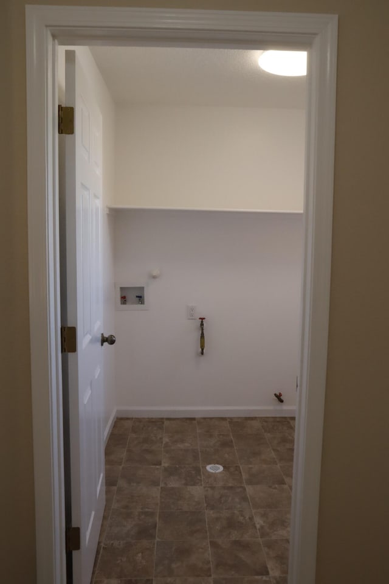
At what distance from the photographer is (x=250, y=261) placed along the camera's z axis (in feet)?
12.2

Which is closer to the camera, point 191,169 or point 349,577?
point 349,577

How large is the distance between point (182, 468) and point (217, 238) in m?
1.89

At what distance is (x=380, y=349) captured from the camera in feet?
4.72

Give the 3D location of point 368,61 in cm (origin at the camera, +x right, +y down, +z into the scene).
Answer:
(57, -75, 136)

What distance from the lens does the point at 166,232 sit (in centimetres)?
364

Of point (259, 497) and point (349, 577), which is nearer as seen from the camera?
point (349, 577)

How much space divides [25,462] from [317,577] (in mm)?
1107

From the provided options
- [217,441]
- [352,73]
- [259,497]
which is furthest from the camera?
[217,441]

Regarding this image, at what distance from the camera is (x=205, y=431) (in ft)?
11.5

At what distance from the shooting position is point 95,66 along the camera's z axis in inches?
106

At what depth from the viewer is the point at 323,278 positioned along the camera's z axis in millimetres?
1392

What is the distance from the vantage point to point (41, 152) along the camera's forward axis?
1.31 meters

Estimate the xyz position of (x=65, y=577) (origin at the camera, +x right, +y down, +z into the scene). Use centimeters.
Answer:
(-47, 104, 151)

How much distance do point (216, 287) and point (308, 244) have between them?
232cm

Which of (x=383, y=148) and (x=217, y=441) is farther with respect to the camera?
(x=217, y=441)

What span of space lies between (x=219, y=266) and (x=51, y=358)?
2.46 m

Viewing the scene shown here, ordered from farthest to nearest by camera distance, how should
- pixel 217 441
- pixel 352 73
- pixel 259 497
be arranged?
pixel 217 441 → pixel 259 497 → pixel 352 73

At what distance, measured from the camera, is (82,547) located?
5.50 ft

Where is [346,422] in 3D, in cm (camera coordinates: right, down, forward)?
(53, 46, 146)

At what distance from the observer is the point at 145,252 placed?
3643 millimetres

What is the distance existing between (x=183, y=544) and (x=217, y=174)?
277cm

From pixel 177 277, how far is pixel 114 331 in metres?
0.74
